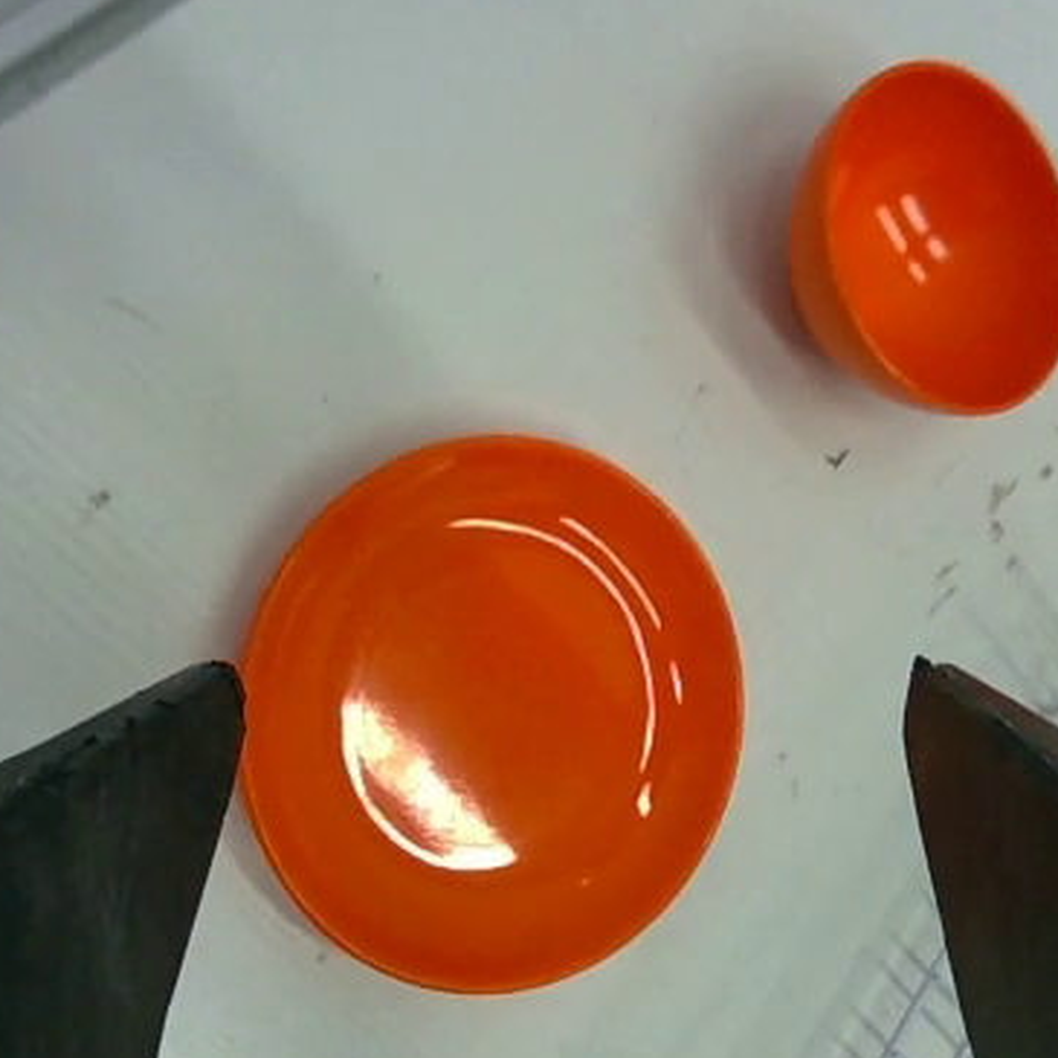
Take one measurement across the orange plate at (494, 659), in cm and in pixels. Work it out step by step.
Actual span ~ 15.1 cm
Edge pixels: (492, 439), (492, 989)
Span in pixels = 989 - 439 = 550 px
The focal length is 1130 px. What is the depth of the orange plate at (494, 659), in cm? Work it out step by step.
Depth = focal length * actual span / span in pixels = 1130 * 15.1 / 550 = 31.0 cm
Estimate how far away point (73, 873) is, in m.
0.10
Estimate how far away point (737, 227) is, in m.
0.38
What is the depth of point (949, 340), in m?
0.39
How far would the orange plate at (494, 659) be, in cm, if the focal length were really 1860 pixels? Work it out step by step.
Depth = focal length * actual span / span in pixels = 1860 * 15.1 / 550 = 51.1 cm
